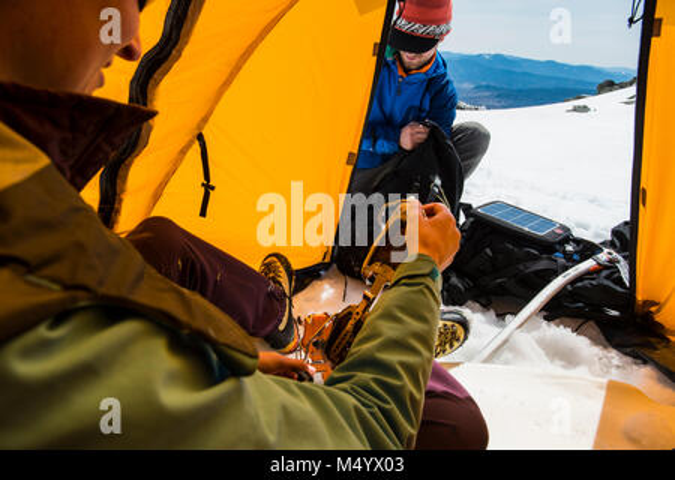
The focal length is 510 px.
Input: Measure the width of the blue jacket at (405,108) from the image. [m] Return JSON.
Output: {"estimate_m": 0.45}
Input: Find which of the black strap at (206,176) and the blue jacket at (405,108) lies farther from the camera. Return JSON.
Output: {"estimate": "blue jacket"}
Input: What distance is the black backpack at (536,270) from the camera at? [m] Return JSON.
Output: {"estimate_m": 1.48}
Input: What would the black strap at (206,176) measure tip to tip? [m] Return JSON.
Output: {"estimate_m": 0.23}
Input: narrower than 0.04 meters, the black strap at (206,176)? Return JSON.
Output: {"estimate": true}
